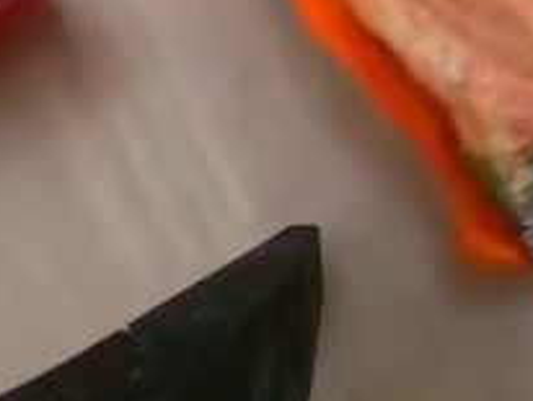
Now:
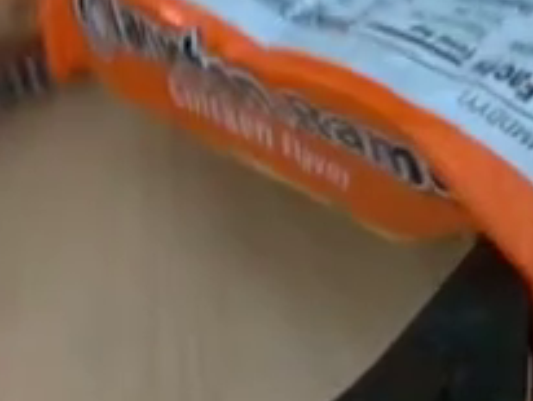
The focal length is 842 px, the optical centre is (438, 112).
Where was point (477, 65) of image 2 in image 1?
out of view
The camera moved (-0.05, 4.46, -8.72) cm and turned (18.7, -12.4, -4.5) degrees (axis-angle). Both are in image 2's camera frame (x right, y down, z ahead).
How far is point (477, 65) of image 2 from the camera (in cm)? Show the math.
Same point in image 1: out of view, so can't triangulate
Estimated depth ≈ 10.8 cm
